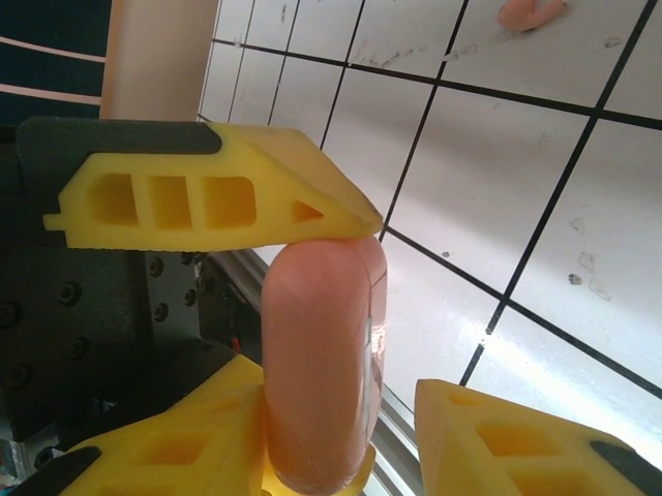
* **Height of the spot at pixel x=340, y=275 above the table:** 0.161 meters
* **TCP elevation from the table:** 0.151 meters
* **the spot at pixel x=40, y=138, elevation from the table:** 0.207 meters
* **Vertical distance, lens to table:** 0.212 meters
